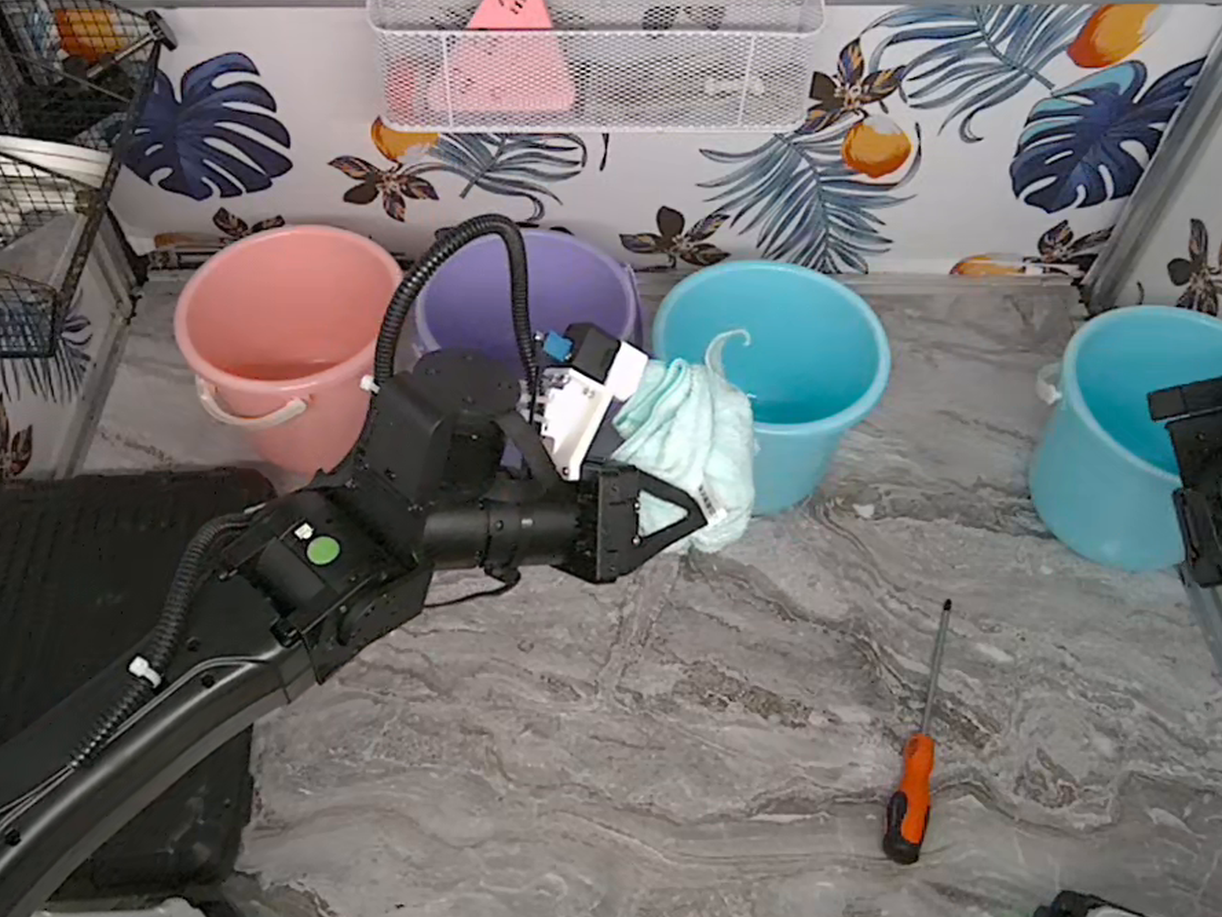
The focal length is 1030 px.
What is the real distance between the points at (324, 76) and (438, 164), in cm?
16.1
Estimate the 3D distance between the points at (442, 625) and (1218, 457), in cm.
63.8
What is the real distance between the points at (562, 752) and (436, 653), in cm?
14.6
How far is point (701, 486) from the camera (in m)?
0.631
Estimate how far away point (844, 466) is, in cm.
107.3
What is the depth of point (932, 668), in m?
0.935
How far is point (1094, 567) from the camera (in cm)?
99.9
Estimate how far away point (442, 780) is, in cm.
87.3
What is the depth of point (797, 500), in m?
1.038
